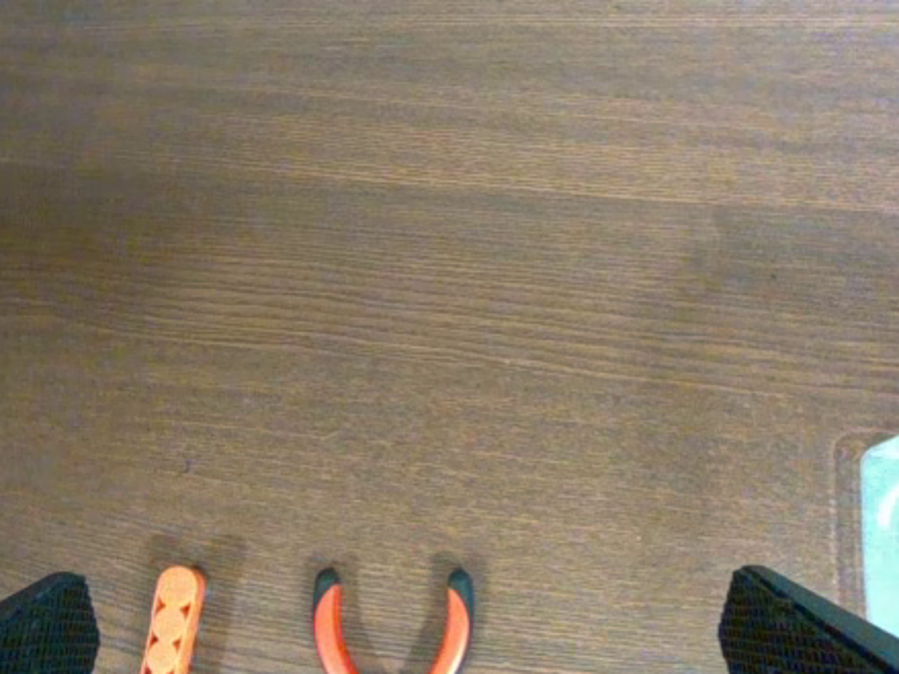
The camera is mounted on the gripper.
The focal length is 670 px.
how far is the orange stick away from the gripper tips
Reply in plain English.

The straight-line distance between the gripper tips and the orange stick is 24.2cm.

